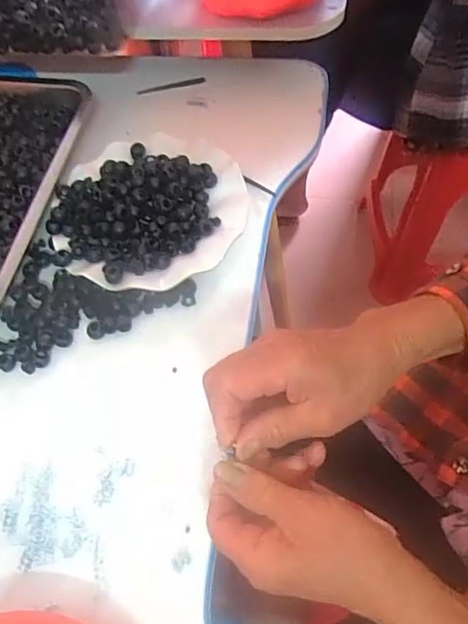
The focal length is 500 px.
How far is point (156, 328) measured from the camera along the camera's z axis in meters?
0.431

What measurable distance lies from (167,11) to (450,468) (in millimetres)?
530

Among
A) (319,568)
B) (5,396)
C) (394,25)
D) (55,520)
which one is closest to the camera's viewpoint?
(319,568)

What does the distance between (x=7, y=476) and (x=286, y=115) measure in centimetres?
46.7

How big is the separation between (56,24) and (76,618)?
1.692 feet

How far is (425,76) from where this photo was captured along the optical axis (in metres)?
0.738

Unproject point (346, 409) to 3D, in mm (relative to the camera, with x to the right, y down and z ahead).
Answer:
(68, 59, 308)

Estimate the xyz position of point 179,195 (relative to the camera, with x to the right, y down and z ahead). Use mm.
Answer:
(-53, -112, 478)

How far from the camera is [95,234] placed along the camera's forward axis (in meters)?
0.457

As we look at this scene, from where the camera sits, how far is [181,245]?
18.11 inches

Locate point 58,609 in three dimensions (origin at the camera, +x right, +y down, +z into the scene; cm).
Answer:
(-11.6, 19.7, 32.4)

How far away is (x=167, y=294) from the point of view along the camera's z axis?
0.442 metres

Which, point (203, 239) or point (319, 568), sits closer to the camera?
point (319, 568)

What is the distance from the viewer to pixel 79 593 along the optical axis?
330 millimetres

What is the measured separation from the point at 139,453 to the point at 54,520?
0.247ft

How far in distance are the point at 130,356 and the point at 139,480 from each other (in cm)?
10.2

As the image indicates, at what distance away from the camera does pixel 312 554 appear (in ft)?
0.897

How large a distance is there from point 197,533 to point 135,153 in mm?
362

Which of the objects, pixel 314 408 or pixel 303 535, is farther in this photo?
pixel 314 408

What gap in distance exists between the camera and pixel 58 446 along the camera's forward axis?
0.382m

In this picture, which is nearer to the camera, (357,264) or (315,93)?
(315,93)

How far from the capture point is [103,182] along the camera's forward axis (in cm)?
48.3

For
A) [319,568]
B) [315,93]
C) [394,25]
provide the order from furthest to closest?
[394,25] > [315,93] > [319,568]
